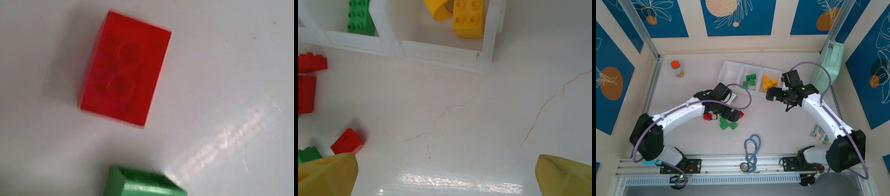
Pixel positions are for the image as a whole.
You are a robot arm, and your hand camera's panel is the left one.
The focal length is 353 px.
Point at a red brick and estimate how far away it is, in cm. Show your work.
Pixel: (126, 68)
Edge pixels: (110, 117), (138, 20)
Span in pixels = √((138 - 110)² + (117 - 20)²) = 101 px
Actual span ≈ 4.7 cm
Depth = focal length · actual span / span in pixels = 353 · 4.7 / 101 = 16.4 cm
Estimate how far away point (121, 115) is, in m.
0.167
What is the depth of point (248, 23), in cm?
19.8
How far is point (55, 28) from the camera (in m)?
0.178
